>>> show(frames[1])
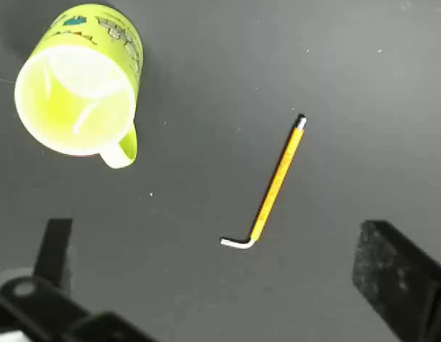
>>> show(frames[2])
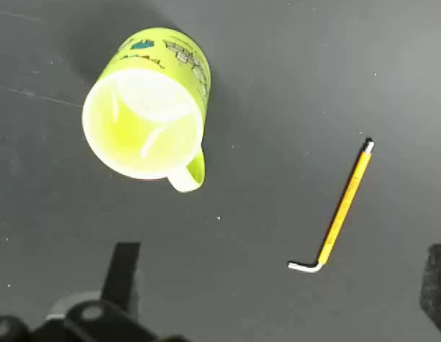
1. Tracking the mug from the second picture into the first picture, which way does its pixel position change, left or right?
Left.
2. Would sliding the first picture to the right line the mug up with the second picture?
Yes.
